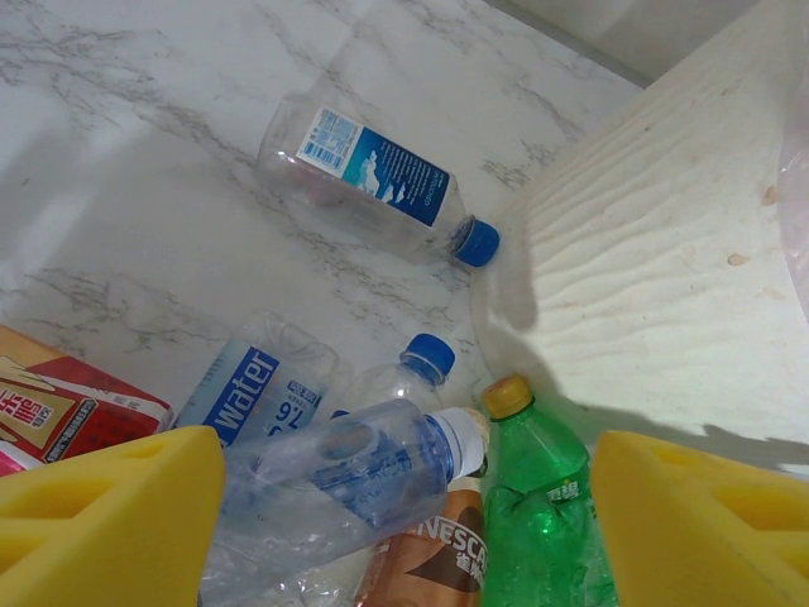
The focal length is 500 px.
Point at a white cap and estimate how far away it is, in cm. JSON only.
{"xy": [462, 433], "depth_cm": 22.9}
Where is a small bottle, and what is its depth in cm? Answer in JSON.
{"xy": [324, 163], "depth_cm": 28.2}
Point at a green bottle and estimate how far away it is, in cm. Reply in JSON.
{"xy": [544, 538], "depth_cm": 25.2}
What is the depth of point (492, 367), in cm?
35.3
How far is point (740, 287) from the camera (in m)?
0.18
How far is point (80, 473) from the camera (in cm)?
7.3
